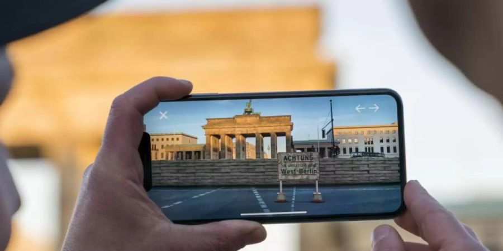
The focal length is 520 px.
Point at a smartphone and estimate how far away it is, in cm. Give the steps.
Location: (276, 155)
Edge pixels: (142, 160), (403, 153)
Apparent size = sqrt((403 - 142)**2 + (160 - 153)**2) = 261 px
Physical size ~ 14.2 cm
Depth = focal length * physical size / apparent size = 520 * 14.2 / 261 = 28.3 cm
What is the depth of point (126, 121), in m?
0.251
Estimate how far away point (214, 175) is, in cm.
28.2
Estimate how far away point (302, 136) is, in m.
0.291
